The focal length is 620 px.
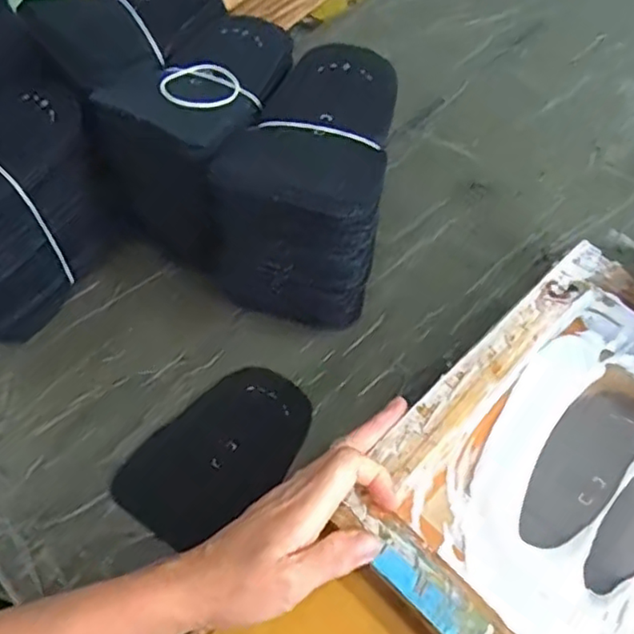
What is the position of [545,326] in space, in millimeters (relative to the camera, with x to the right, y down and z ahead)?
(154, 6, 420)

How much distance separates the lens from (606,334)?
43.7 cm

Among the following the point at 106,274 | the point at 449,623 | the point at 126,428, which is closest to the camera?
the point at 449,623

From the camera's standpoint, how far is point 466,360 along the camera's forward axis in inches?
16.03

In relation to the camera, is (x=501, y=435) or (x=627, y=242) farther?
(x=627, y=242)

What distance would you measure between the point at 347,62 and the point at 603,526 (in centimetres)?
35.2

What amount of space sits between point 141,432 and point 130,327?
0.318 feet

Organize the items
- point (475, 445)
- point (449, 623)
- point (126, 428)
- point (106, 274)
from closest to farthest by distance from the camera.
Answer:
point (449, 623)
point (475, 445)
point (126, 428)
point (106, 274)

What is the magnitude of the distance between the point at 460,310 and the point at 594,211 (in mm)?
171

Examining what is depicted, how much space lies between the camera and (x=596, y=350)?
433 millimetres

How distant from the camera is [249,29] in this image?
0.493 metres

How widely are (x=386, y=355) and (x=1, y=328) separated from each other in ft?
1.015

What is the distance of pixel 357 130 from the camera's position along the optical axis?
0.438 m

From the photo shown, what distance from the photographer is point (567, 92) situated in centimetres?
66.2

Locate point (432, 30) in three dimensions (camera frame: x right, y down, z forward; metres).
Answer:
(0.134, -0.333, 0.723)

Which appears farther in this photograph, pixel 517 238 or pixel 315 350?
pixel 517 238

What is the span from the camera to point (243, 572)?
322 mm

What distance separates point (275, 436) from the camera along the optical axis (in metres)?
0.463

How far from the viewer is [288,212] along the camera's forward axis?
1.325ft

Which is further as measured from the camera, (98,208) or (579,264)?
(98,208)

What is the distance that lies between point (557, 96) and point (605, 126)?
62 millimetres

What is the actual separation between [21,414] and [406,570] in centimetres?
31.5

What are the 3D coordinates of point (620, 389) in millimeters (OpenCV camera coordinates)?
(204, 49, 418)
